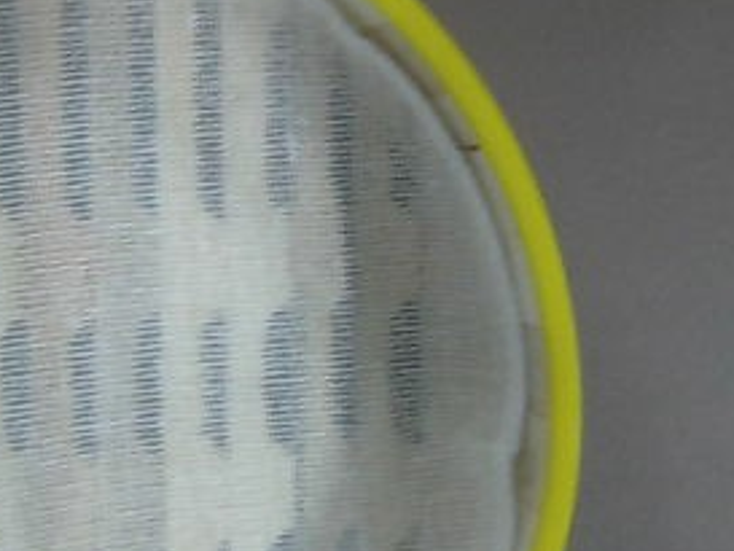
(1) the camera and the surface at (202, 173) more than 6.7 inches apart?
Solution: yes
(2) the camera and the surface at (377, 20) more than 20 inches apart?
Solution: no
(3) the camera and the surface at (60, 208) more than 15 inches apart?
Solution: no
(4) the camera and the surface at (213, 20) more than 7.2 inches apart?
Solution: yes
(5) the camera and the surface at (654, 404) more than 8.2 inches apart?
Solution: yes
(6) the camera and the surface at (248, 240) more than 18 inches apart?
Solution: no
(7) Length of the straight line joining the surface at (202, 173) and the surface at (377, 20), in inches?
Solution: 1.9 inches
